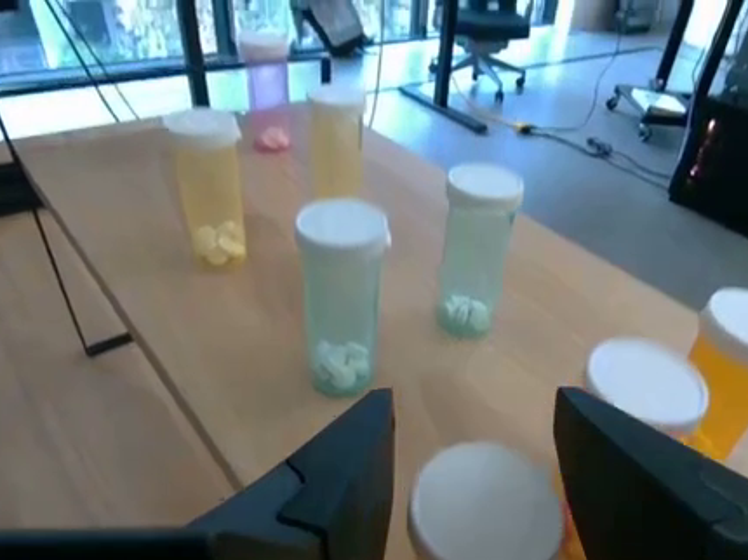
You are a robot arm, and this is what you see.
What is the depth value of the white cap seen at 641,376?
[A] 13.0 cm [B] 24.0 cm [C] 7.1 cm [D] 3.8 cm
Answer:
A
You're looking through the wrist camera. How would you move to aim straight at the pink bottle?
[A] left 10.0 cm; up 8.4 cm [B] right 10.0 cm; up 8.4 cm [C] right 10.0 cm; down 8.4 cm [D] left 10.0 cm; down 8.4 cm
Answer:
A
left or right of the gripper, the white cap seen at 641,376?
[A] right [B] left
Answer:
A
